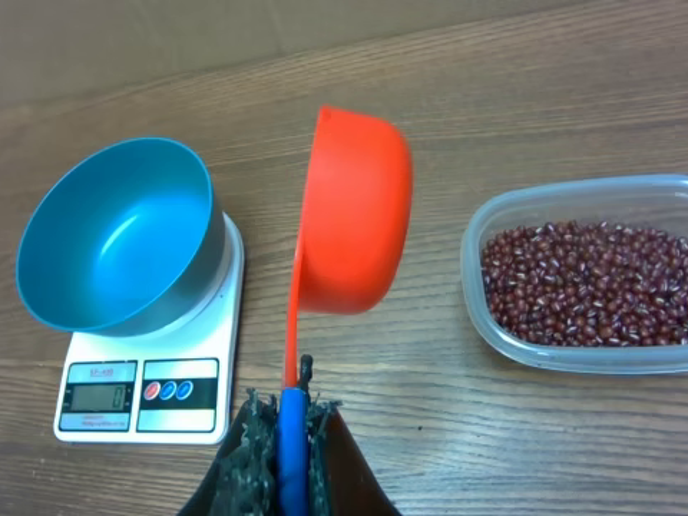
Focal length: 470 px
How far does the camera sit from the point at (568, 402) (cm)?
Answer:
32.1 cm
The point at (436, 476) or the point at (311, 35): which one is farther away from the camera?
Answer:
The point at (311, 35)
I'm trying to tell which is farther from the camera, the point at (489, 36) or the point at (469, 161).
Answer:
The point at (489, 36)
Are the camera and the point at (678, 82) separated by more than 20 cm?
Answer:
Yes
